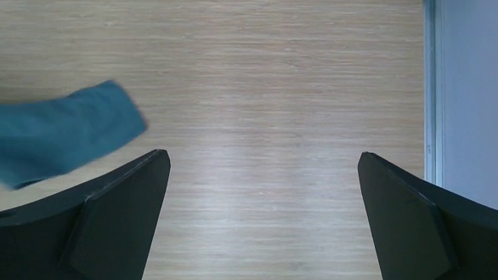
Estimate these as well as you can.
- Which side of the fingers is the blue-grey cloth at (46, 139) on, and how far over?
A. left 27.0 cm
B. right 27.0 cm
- A
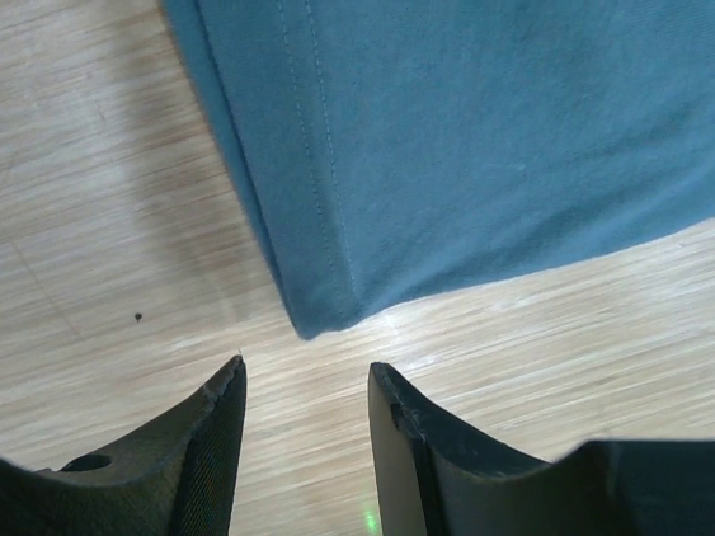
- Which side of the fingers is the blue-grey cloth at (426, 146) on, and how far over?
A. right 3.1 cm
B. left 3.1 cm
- A
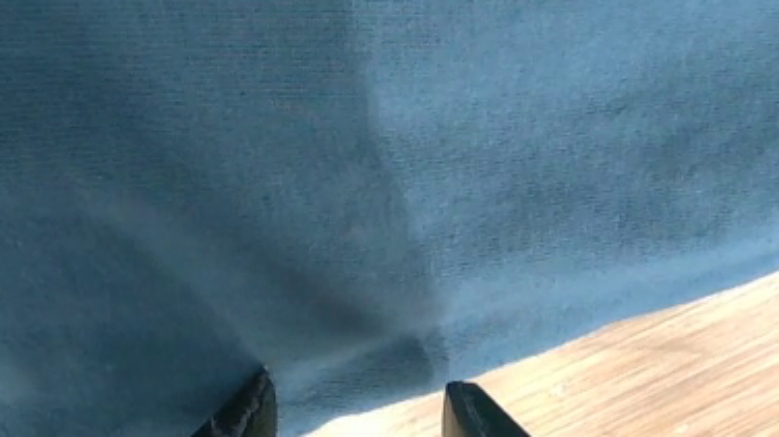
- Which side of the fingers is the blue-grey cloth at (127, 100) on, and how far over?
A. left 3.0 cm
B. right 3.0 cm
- A
